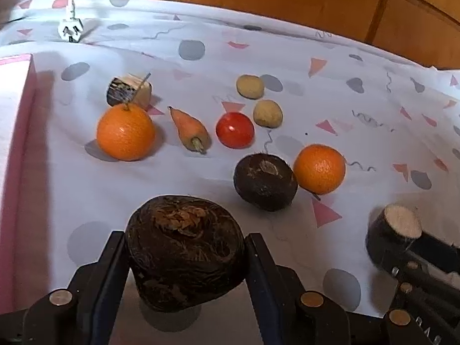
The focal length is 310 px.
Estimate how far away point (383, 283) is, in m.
0.162
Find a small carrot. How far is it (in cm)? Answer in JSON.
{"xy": [190, 128], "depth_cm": 22.6}
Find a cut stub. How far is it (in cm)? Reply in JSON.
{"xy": [130, 91], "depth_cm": 23.1}
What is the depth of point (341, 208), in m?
0.212
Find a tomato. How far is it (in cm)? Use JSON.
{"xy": [234, 129], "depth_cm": 23.4}
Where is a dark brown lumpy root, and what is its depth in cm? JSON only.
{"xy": [184, 251], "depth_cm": 10.1}
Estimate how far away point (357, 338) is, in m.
0.062
